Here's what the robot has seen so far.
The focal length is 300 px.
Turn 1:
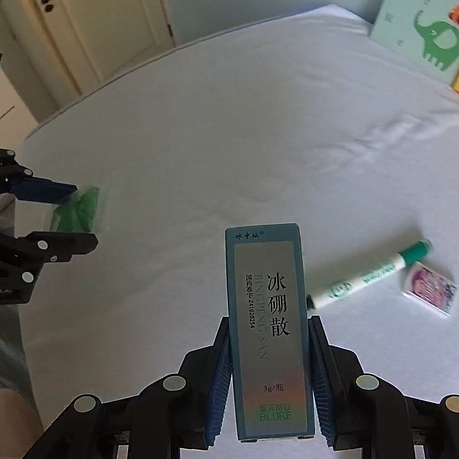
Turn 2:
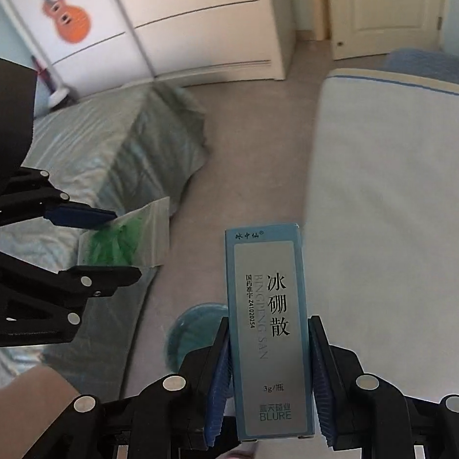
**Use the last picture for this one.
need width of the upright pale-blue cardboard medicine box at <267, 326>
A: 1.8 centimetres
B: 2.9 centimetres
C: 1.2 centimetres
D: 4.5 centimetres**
B

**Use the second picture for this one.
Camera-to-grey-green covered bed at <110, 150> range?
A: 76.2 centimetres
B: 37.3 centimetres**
A

